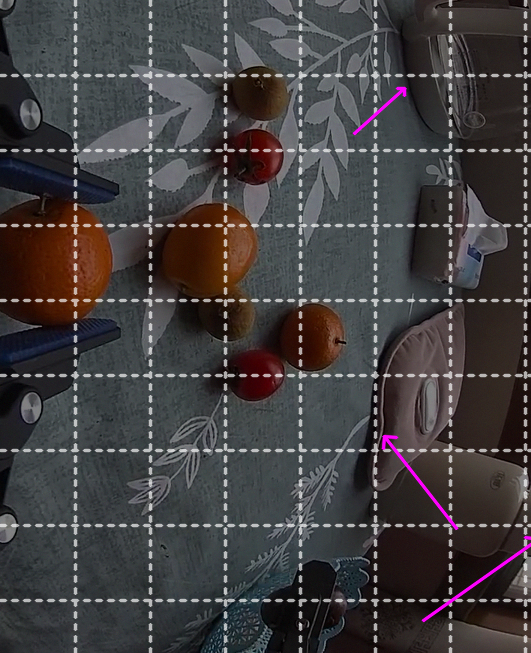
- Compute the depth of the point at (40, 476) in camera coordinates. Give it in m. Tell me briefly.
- The depth is 0.142 metres.
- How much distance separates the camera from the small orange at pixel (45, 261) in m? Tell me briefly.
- Roughly 0.085 metres.
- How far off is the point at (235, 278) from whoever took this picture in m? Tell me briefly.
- 0.166 metres or so.
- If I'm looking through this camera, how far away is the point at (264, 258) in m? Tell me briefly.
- About 0.218 metres from the camera.
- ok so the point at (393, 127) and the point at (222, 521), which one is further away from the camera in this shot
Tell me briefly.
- I think the point at (393, 127).
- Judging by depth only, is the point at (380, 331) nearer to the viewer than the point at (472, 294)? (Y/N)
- Y
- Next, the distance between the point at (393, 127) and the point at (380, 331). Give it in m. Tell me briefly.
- Roughly 0.170 metres.
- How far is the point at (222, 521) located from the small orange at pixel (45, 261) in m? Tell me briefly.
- Straight line: 0.215 metres.
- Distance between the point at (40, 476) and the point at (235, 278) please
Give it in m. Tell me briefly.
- Close to 0.117 metres.
